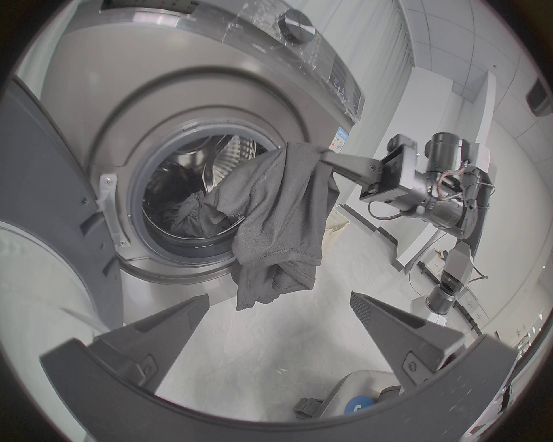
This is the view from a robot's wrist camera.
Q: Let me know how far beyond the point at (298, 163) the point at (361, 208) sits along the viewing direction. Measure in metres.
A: 2.14 meters behind.
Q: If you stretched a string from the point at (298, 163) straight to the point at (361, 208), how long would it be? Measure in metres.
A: ~2.56 meters
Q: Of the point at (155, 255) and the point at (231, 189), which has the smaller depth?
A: The point at (231, 189), it seems.
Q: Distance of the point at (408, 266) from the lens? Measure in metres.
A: It's roughly 1.40 meters from the lens.
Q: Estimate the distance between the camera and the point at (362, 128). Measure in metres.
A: Maybe 1.34 meters.
